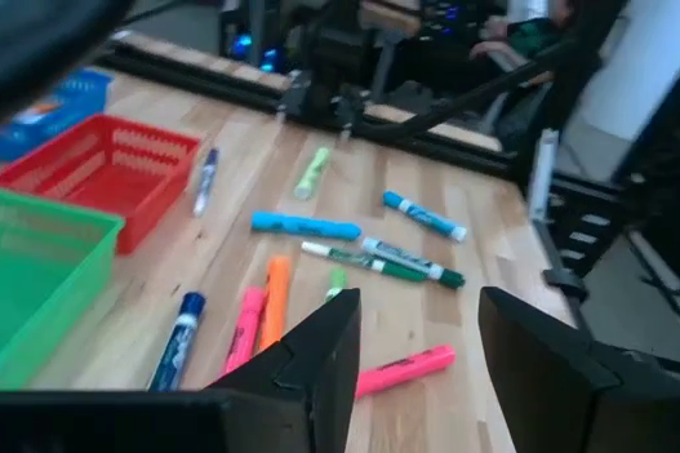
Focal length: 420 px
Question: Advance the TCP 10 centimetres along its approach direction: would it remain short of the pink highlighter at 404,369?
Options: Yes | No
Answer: Yes

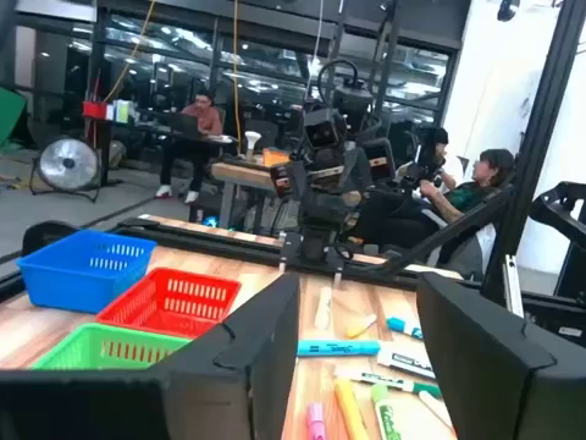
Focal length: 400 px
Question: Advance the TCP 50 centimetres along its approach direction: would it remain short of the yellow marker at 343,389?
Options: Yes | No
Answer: No

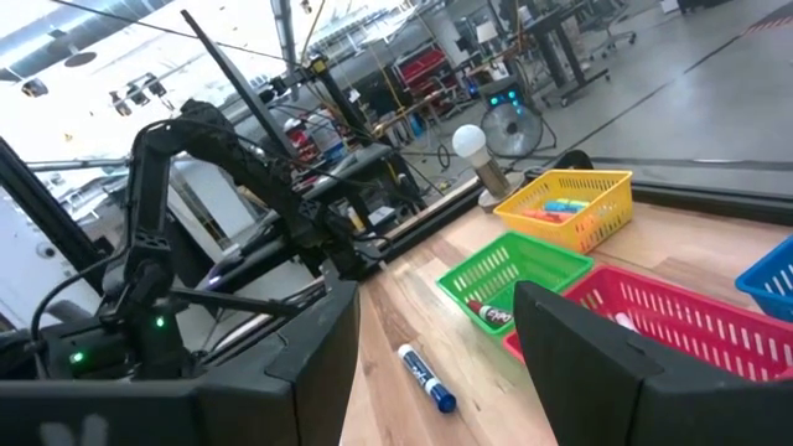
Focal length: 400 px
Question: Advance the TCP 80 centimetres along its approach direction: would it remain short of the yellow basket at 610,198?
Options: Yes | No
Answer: No

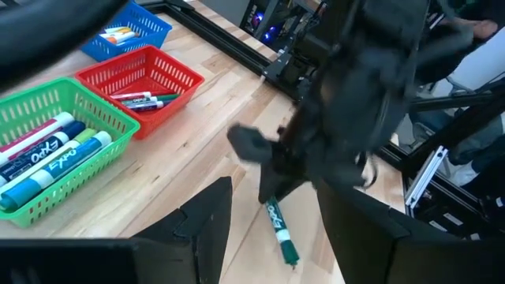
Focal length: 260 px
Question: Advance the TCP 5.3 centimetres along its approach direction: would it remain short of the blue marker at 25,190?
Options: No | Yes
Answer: Yes

